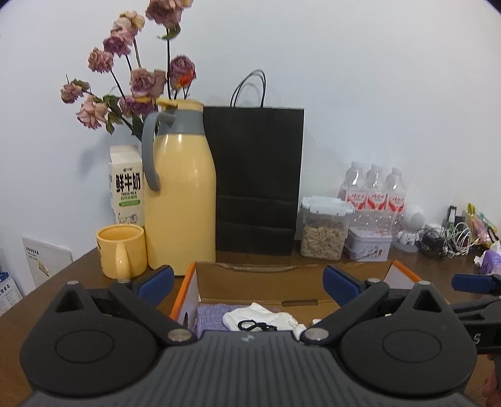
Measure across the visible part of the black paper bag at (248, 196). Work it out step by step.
Physical span ≈ 32.6 cm
Edge pixels: (245, 252), (254, 107)
Apparent span = √((254 - 245)² + (252 - 107)²) = 145 px
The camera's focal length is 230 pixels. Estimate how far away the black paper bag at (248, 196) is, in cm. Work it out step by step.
Distance = focal length · physical span / apparent span = 230 · 32.6 / 145 = 51.7 cm
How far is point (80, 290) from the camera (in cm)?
7.4
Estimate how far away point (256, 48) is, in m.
0.529
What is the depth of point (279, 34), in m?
0.511
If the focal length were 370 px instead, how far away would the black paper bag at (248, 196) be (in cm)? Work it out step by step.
Distance = focal length · physical span / apparent span = 370 · 32.6 / 145 = 83.2 cm
